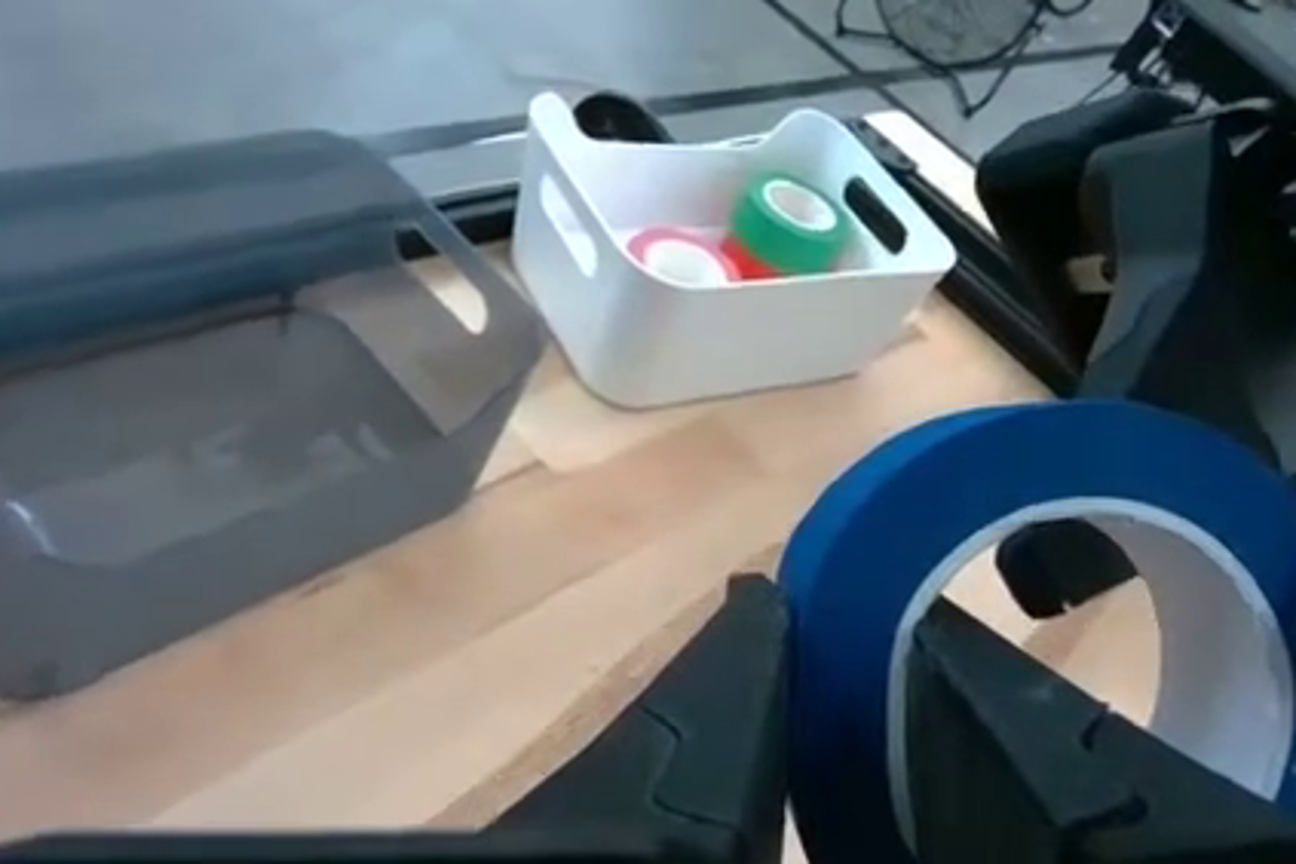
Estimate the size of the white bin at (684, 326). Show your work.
Physical size: about 23.6 cm
Edge pixels: (512, 245), (949, 271)
Size in the image = sqrt((949 - 512)^2 + (271 - 245)^2) = 438 px
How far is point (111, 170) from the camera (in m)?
0.342
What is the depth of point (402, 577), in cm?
37.5
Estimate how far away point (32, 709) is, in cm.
29.2
